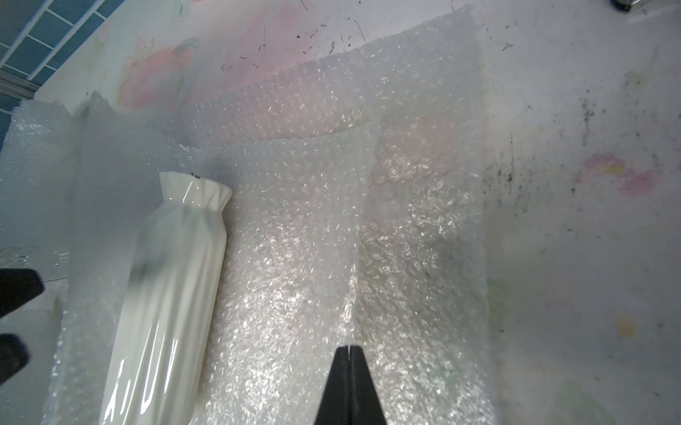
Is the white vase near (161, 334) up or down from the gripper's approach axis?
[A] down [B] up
A
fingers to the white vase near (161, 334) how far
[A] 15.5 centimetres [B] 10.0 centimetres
A
